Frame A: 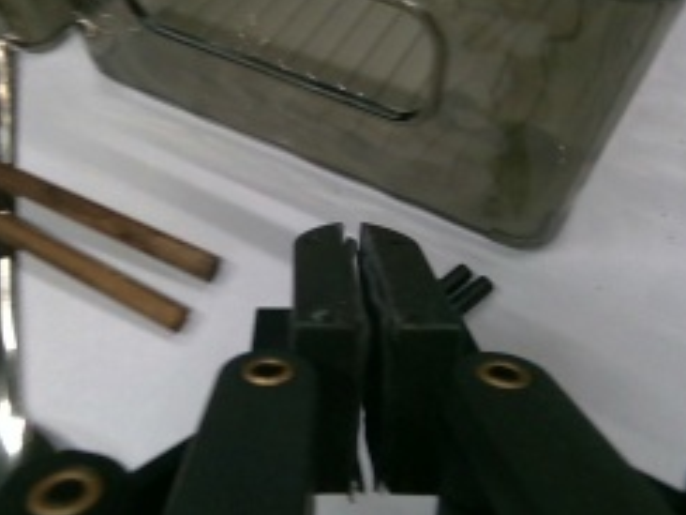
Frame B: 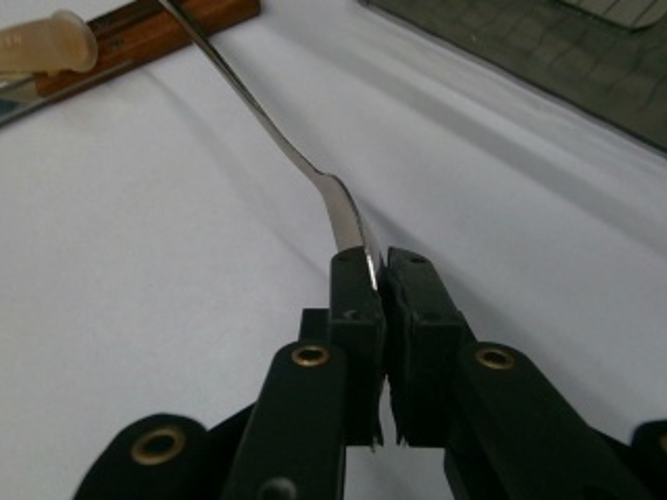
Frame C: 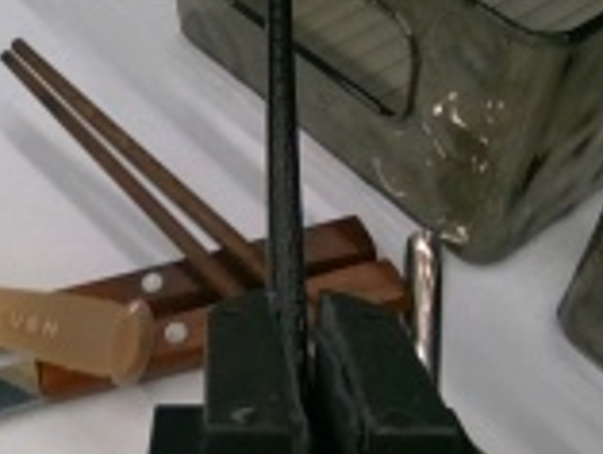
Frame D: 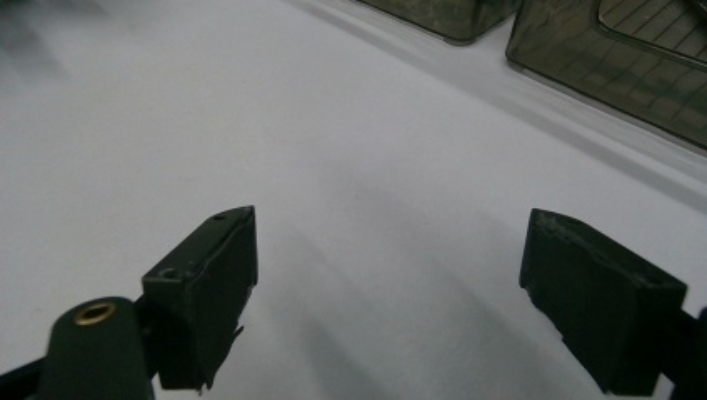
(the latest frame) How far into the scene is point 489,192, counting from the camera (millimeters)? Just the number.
140

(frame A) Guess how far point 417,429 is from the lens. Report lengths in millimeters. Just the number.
77

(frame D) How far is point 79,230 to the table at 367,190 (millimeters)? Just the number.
116

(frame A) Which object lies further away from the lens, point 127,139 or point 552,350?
point 127,139

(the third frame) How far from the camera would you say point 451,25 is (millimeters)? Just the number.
197

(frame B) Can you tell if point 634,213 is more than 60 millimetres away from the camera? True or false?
true

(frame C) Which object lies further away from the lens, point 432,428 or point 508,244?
point 508,244

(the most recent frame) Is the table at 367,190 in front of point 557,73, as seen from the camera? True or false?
true

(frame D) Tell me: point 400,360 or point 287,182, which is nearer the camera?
point 400,360

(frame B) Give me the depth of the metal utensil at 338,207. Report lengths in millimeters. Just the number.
139

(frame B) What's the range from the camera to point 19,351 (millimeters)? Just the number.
137

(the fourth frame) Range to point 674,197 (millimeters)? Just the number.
134

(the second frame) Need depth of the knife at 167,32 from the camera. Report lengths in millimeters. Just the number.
184

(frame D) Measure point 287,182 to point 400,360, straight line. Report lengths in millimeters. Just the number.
81

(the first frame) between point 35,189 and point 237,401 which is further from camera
point 35,189

